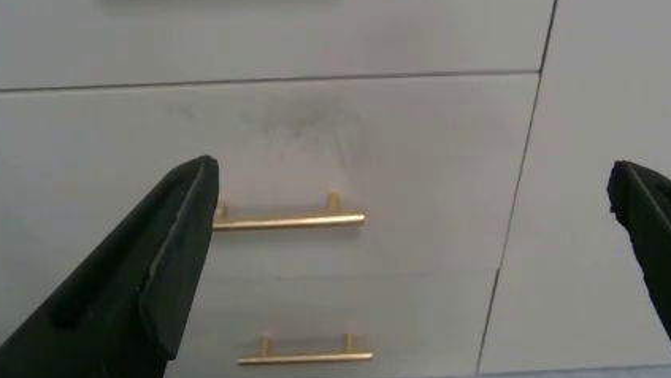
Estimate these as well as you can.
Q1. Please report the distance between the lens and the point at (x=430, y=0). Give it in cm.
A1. 35.5 centimeters

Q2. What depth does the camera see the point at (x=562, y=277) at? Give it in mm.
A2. 581 millimeters

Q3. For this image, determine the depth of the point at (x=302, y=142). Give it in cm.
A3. 44.2 centimeters

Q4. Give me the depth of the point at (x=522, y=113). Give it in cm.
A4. 42.5 centimeters

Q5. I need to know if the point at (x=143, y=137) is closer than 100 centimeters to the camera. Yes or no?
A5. yes

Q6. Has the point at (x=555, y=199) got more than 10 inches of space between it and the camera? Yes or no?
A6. yes

